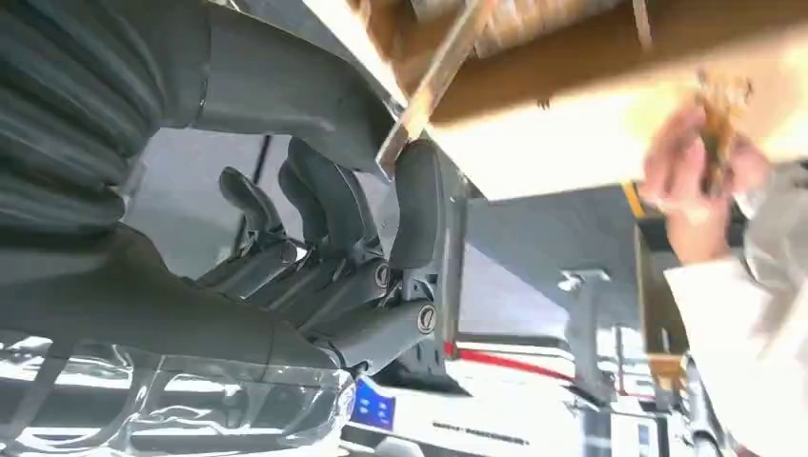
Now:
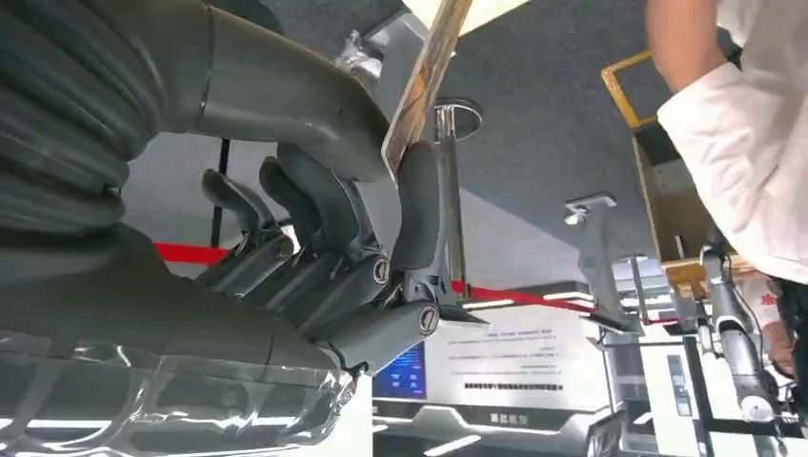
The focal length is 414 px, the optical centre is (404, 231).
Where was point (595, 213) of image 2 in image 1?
[588, 285]
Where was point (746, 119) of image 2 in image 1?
[742, 311]
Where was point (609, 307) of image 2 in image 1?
[588, 379]
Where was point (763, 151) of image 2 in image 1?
[753, 342]
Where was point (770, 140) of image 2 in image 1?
[760, 334]
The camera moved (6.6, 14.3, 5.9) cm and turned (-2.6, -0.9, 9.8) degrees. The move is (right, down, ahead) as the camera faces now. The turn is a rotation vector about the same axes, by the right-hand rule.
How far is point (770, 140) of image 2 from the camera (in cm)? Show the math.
In image 1: (760, 334)
Lens distortion: small
Without the rotation = (760, 334) rotated by (2.6, 0.9, -9.8) degrees = (780, 253)
Shift in y = 253 - 140 = 113 px
Pixels from centre = 253 - 231 = 22 px
Depth = (focal length * move down - pixels from centre * move ahead) / shift = (414 * 14.3 - 22 * 5.9) / 113 = (5920.2 - 129.8) / 113 = 5790.4 / 113 = 51.2 cm
